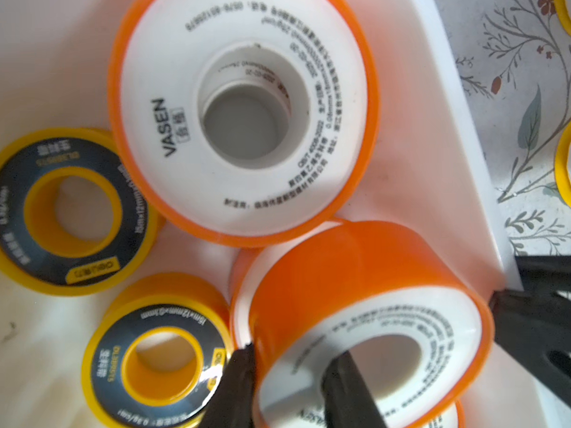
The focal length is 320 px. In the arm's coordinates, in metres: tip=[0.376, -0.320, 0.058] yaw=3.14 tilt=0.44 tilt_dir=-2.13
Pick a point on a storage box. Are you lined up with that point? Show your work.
Storage box: at (430, 54)
Going straight down, the gripper lands at: (299, 365)
Offset right in the picture ≈ 0.033 m
Offset up in the picture ≈ 0.084 m
Picture right, in the arm's axes = (cos(yaw), sin(yaw)) = (cos(3.14), sin(3.14)) = (-1.000, 0.002)
Picture up, in the arm's axes = (-sin(yaw), cos(yaw)) = (-0.002, -1.000)
Move = offset right * picture right + offset up * picture up = 0.033 * (-1.000, 0.002) + 0.084 * (-0.002, -1.000) = (-0.033, -0.084) m
Target = tip + move = (0.376, -0.320) + (-0.033, -0.084) = (0.343, -0.404) m
Distance to move = sqrt((-0.033)^2 + (-0.084)^2) = 0.090 m
Lined up (within 0.02 m)? 0.090 >= 0.02, so no
